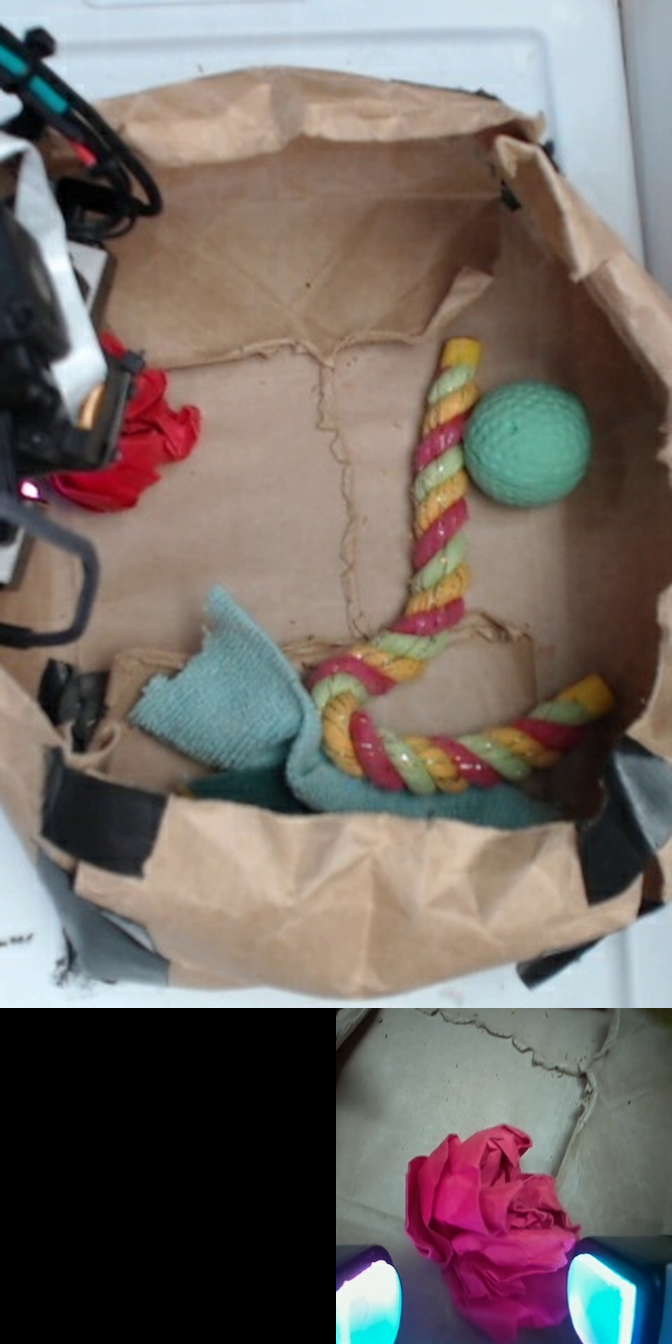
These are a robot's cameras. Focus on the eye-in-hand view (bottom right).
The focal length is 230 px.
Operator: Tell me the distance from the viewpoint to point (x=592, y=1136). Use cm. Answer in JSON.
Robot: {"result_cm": 11.6}
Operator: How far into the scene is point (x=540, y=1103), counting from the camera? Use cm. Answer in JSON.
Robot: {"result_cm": 11.4}
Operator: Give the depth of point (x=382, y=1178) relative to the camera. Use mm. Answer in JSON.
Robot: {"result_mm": 92}
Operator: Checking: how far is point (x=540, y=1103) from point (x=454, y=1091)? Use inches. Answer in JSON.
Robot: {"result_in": 1.6}
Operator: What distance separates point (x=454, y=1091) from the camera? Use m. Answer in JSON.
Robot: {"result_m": 0.104}
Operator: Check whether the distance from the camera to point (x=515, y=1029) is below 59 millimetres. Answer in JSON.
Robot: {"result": false}
